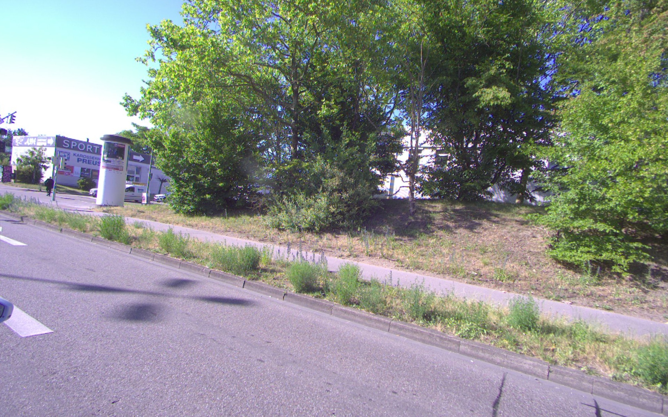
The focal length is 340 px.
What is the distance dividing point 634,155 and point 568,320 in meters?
5.19

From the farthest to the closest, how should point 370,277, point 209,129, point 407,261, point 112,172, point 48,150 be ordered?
point 48,150 > point 112,172 > point 209,129 > point 407,261 > point 370,277

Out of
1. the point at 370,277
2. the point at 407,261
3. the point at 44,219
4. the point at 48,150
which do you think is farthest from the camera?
the point at 48,150

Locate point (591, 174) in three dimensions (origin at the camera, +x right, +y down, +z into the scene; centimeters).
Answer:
(677, -109, 909)

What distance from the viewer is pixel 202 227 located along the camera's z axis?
1412 cm

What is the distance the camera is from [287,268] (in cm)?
778

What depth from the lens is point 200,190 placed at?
52.7ft

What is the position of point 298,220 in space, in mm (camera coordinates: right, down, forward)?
(-1373, 109, 12733)

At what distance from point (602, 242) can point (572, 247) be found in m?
0.68

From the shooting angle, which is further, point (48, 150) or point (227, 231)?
point (48, 150)

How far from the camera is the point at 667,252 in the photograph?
8.99 m

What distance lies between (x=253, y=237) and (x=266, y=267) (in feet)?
16.7

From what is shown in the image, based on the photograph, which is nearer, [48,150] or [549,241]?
[549,241]

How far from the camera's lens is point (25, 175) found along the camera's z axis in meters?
41.2

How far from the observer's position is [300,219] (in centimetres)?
1271

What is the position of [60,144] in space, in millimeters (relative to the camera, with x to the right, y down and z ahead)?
(-35504, -9079, 44218)

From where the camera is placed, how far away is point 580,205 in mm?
9027

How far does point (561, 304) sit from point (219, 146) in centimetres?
1380

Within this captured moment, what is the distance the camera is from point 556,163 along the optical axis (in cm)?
1040

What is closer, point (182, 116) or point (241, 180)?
point (241, 180)

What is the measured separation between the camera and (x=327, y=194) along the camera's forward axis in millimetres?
12443

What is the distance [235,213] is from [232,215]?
309mm

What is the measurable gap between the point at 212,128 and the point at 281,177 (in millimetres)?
3865
